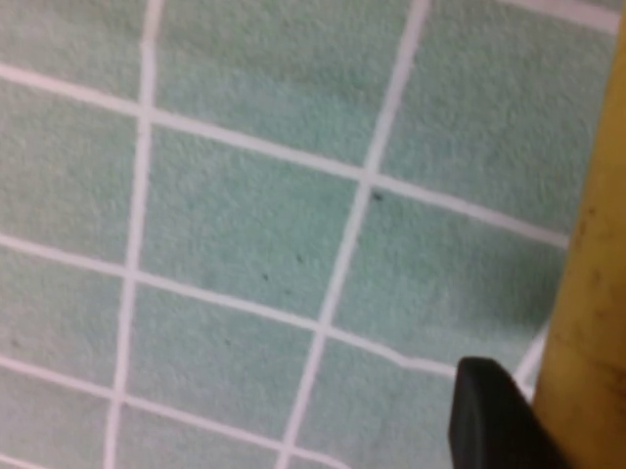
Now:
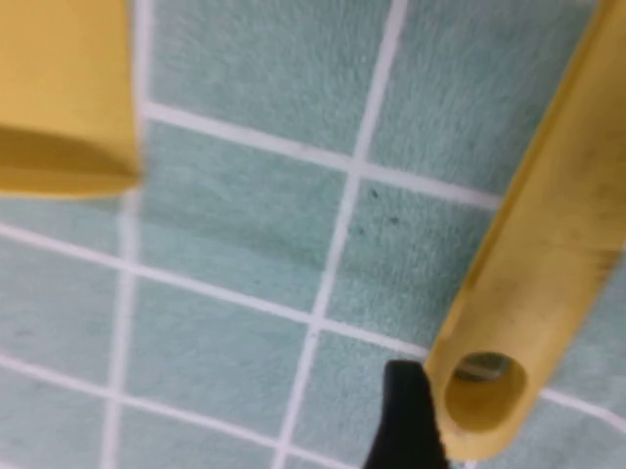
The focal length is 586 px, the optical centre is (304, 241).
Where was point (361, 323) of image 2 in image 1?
[201, 116]
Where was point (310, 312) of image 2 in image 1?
[141, 102]
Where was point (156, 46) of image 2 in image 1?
out of view
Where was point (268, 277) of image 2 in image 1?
[86, 56]
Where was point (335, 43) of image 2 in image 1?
out of view
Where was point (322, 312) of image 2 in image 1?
[155, 102]
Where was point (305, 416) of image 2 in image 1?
[155, 236]
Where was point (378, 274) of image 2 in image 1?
[212, 47]
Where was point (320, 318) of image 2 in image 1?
[154, 110]
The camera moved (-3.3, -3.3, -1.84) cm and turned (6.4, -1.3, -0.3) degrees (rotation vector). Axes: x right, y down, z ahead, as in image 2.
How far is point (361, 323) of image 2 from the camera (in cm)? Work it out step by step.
In image 1: (201, 116)
Lens distortion: small
Without the rotation = (201, 116) rotated by (-6.4, 1.3, 0.3) degrees = (217, 183)
Shift in x = 217 - 361 = -144 px
Pixels from centre = 217 - 304 = -87 px
Depth = (focal length * move right - pixels from centre * move ahead) / shift = (586 * (-3.3) - (-87) * (-1.84)) / (-144) = (-1933.8 - 160.08) / (-144) = -2093.88 / (-144) = 14.5 cm
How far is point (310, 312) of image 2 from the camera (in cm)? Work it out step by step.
In image 1: (141, 102)
Lens distortion: small
Without the rotation = (141, 102) rotated by (-6.4, 1.3, 0.3) degrees = (159, 169)
Shift in x = 159 - 310 = -151 px
Pixels from centre = 159 - 304 = -145 px
Depth = (focal length * move right - pixels from centre * move ahead) / shift = (586 * (-3.3) - (-145) * (-1.84)) / (-151) = (-1933.8 - 266.8) / (-151) = -2200.6 / (-151) = 14.6 cm
